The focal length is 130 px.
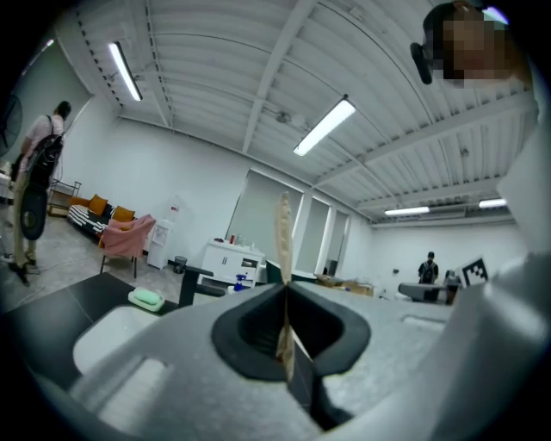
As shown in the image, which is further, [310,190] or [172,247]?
[310,190]

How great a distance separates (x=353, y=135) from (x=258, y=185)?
210.4 cm

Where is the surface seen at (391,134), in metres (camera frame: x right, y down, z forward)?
(1.519, -1.170, 1.282)

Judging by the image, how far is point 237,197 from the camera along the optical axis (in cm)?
263.9

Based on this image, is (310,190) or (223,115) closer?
(223,115)

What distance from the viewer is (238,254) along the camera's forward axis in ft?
6.756

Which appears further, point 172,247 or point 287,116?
point 172,247

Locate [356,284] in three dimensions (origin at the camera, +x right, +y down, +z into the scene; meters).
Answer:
(1.532, 1.334, 2.262)

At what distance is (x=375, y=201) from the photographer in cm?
306.9

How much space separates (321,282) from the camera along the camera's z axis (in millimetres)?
2542

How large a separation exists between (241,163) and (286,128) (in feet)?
4.295

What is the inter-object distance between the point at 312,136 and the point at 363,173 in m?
1.514

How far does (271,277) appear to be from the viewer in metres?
2.271

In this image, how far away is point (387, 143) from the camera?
1.438 metres

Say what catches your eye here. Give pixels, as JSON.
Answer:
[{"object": "pack", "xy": [281, 251]}]

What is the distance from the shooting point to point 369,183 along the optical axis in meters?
2.545

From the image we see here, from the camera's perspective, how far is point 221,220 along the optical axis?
8.114 feet

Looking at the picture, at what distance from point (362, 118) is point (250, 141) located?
200.6 centimetres
